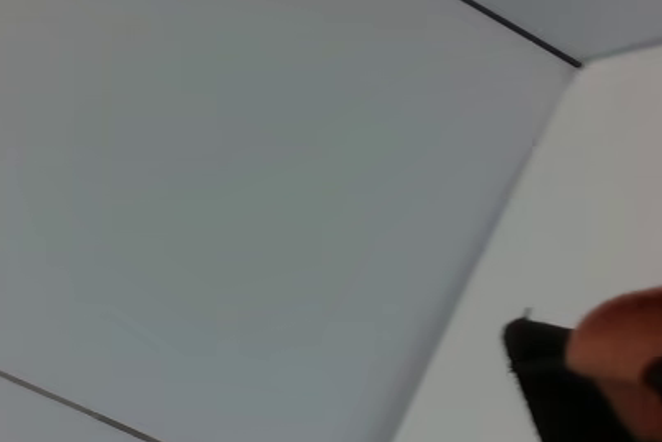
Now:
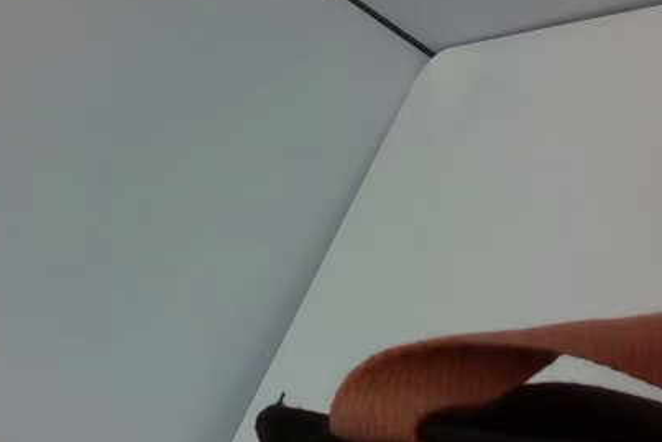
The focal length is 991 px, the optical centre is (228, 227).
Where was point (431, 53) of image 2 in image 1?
[577, 64]
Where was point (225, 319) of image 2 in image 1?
[381, 327]
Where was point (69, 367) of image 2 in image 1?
[237, 372]
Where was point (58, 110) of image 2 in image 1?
[221, 137]
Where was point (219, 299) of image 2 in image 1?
[375, 308]
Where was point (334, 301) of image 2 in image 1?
[487, 308]
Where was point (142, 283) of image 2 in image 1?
[301, 294]
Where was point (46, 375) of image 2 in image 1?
[217, 380]
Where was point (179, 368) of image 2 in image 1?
[339, 374]
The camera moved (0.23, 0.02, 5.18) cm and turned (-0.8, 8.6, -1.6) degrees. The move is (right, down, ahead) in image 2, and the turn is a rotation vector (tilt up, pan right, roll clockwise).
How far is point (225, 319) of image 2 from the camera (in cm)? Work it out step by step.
Match in image 1: (381, 327)
Lens distortion: small
Without the rotation = (381, 327) rotated by (0.8, -8.6, 1.6) degrees = (228, 314)
Parallax in y = 314 − 319 = -5 px, too small to triangulate
Depth ≈ 72.1 cm
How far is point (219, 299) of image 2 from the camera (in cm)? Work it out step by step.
Match in image 1: (375, 308)
Lens distortion: small
Without the rotation = (375, 308) rotated by (0.8, -8.6, 1.6) degrees = (223, 295)
Parallax in x = 223 − 219 = 4 px, too small to triangulate
Depth ≈ 71.8 cm
